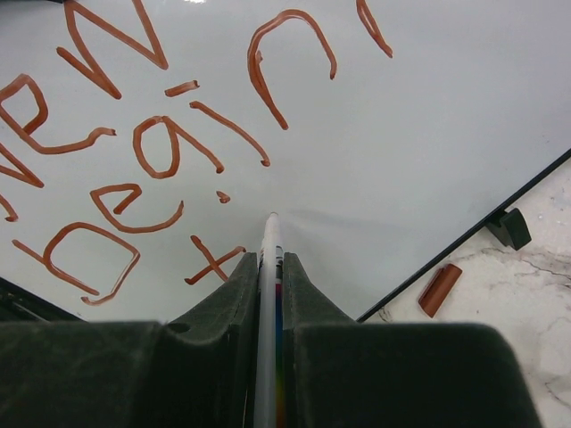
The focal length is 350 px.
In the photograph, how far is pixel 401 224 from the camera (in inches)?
8.92

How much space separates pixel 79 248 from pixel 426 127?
0.661 ft

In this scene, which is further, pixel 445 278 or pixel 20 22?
pixel 445 278

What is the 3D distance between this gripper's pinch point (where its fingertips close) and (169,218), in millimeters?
72

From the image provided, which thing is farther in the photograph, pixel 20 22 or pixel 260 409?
pixel 20 22

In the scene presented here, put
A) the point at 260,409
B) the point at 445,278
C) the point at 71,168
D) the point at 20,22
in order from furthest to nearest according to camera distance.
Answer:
the point at 445,278 > the point at 71,168 > the point at 20,22 > the point at 260,409

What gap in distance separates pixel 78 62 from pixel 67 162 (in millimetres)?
46

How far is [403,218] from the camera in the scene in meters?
0.225

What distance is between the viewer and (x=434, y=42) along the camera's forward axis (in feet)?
0.589

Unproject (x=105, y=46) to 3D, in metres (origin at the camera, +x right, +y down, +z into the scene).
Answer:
(-0.078, -0.072, 0.148)

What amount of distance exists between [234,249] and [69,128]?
102 mm

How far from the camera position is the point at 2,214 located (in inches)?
6.56

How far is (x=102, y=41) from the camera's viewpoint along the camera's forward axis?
14.7 centimetres

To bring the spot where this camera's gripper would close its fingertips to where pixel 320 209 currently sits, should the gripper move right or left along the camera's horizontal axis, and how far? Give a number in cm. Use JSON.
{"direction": "right", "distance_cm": 2.5}

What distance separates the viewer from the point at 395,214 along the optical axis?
0.222 metres

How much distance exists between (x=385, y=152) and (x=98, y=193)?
155 millimetres

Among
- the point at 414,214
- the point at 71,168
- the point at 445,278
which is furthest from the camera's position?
the point at 445,278

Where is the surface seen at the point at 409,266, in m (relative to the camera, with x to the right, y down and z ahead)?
(0.086, 0.035, 0.246)

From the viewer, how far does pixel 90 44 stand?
0.481ft

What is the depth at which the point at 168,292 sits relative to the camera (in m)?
0.209

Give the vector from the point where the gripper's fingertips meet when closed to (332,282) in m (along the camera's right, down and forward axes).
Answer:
(0.036, 0.025, 0.087)

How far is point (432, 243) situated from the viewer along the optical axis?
0.241m

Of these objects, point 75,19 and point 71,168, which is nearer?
point 75,19

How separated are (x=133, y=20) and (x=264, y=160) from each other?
0.280ft

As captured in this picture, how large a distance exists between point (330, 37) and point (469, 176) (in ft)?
0.413

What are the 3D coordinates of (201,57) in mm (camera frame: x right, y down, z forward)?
(-39, -72, 158)

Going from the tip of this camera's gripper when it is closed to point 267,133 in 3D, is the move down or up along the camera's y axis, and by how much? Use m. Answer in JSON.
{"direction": "up", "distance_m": 0.062}
